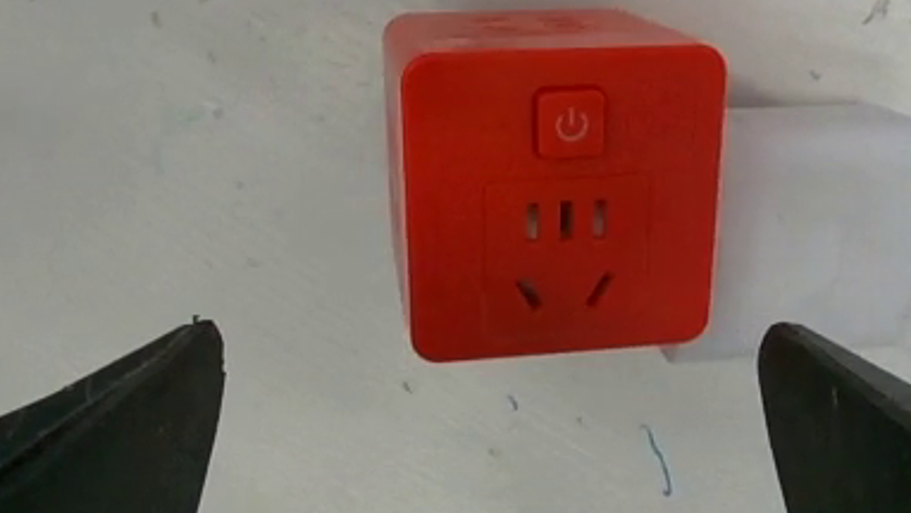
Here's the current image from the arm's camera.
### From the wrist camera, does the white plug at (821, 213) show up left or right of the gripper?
That's right.

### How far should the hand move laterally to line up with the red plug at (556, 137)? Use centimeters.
I'd say 1.2 centimeters to the right.

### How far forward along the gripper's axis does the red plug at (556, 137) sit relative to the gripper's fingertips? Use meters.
Roughly 0.037 meters ahead of the tips.

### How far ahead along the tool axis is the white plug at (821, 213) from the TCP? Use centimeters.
Around 5.0 centimeters to go.

